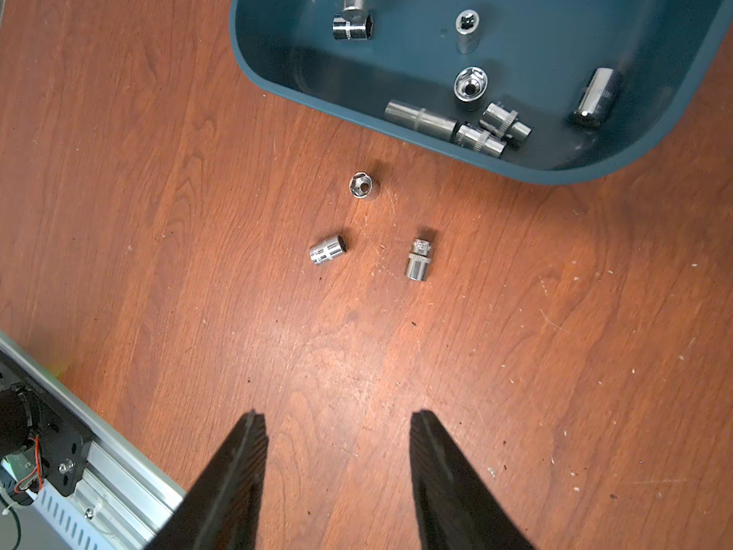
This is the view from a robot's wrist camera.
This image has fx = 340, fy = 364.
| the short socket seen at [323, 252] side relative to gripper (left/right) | left |
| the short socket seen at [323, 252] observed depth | 25.3 centimetres |
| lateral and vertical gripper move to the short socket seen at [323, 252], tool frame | 1.6 centimetres left / 3.3 centimetres down |
